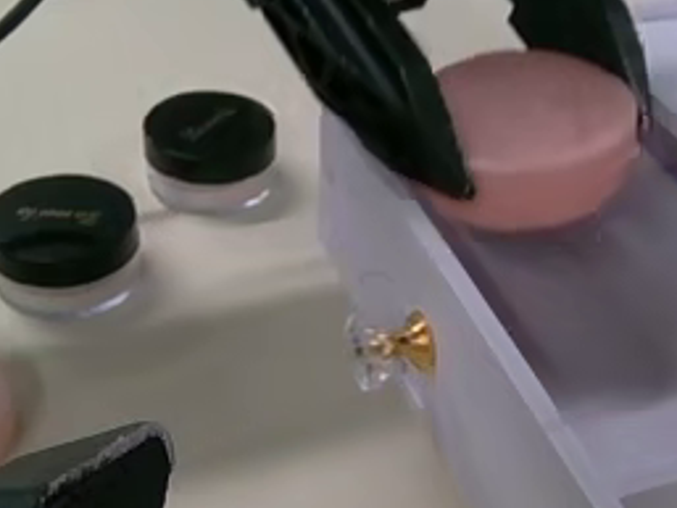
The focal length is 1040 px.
[request] Hey, which is nearer the camera, pixel column 101, row 446 or pixel column 525, row 211?
[reply] pixel column 101, row 446
[request] I'd like to know which is nearer the camera: pixel column 475, row 135 or pixel column 662, row 132.
[reply] pixel column 475, row 135
[request] how much deeper in the frame is pixel column 148, row 311 than pixel column 478, row 169
[m]
[reply] 0.148
[request] Camera-to-pixel column 359, row 51 range? [m]
[reply] 0.232
